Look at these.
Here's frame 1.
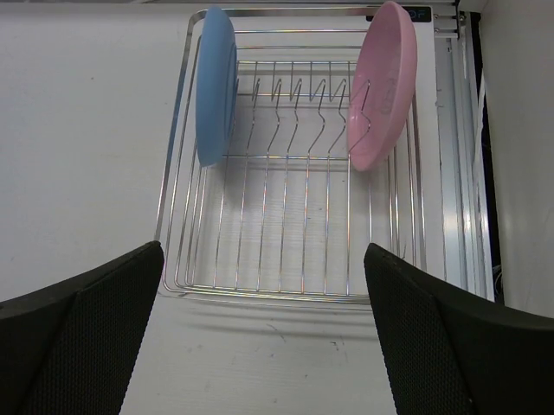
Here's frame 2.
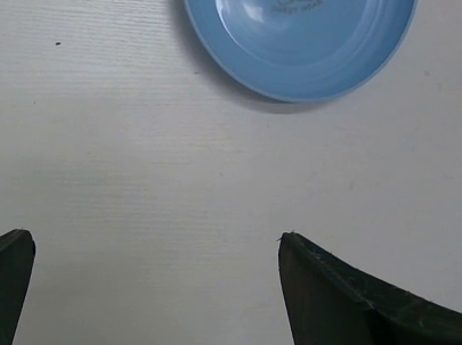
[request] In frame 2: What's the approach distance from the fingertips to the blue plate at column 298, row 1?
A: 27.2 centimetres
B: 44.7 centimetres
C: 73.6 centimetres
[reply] A
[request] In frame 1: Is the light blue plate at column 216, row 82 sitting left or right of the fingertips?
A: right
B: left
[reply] B
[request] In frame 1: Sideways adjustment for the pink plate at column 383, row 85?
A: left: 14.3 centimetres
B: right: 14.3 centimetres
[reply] B
